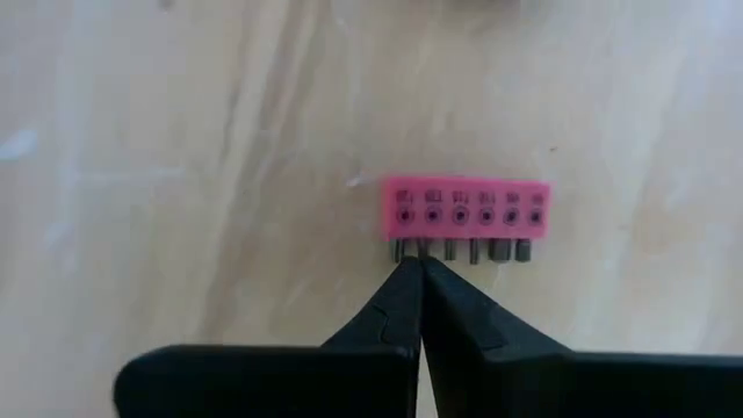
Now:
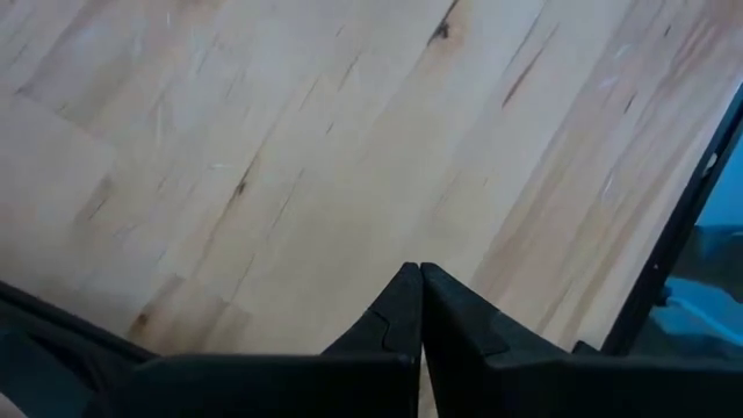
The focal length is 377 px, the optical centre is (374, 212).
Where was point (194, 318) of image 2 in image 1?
out of view
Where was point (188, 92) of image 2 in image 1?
out of view
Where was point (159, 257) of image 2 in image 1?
out of view
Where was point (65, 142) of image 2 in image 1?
out of view
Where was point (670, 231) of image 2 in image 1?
out of view
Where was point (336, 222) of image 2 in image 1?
out of view
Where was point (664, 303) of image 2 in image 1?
out of view
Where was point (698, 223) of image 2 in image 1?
out of view
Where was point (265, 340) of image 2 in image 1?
out of view
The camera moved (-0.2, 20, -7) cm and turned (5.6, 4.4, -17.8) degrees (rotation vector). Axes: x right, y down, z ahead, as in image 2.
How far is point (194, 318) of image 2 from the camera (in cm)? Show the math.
Match in image 1: out of view, so can't triangulate
Depth by eye: about 17.2 cm
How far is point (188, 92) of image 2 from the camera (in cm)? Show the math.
Match in image 1: out of view, so can't triangulate
Depth by eye: about 16.6 cm
